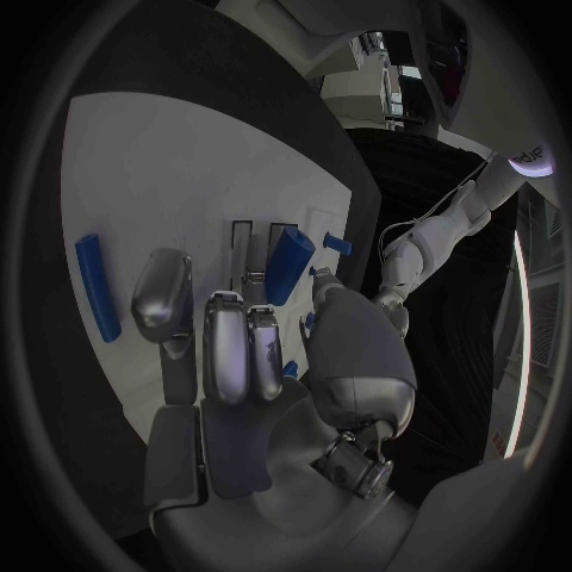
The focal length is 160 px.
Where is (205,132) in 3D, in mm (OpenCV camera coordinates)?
(-53, -85, 85)

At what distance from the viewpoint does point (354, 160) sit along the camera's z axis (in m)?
0.273

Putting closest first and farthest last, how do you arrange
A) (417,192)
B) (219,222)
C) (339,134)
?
(219,222) → (339,134) → (417,192)

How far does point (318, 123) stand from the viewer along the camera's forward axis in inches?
6.57

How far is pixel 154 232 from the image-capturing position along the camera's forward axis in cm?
8.2

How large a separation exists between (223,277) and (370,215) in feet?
1.694

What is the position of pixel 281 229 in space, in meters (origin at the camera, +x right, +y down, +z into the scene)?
(0.001, -0.042, 0.149)

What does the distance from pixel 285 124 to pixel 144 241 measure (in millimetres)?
151

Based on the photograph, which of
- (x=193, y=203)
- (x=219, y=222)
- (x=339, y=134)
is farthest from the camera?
(x=339, y=134)

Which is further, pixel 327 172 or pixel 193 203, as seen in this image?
pixel 327 172

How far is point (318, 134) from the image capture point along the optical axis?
0.173 metres

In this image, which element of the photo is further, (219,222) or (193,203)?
(219,222)

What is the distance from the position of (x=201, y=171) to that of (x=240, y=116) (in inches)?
1.96

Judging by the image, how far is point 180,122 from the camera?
0.071 meters

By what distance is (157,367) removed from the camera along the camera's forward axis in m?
0.104

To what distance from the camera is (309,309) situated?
0.283m

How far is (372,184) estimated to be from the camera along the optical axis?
41.1 centimetres

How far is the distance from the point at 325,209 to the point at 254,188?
0.459 ft

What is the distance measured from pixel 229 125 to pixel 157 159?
57mm

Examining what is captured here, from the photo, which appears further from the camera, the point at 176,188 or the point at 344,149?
the point at 344,149

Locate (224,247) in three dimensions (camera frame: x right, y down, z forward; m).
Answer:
(-0.047, -0.025, 0.126)

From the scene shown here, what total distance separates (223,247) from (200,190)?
0.041 metres

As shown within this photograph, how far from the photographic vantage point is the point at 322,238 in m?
0.240
